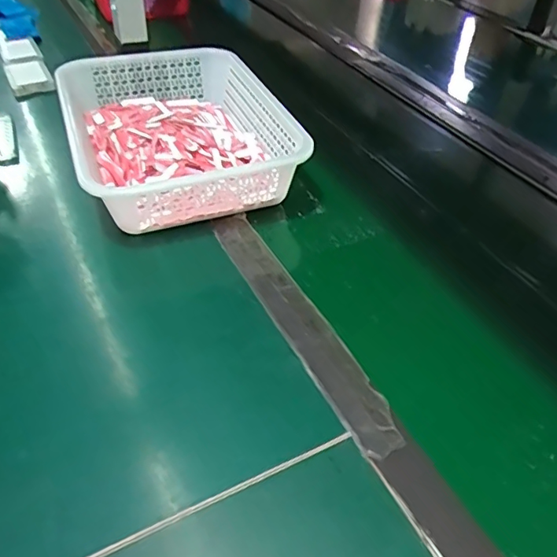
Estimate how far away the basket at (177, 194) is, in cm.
69.9
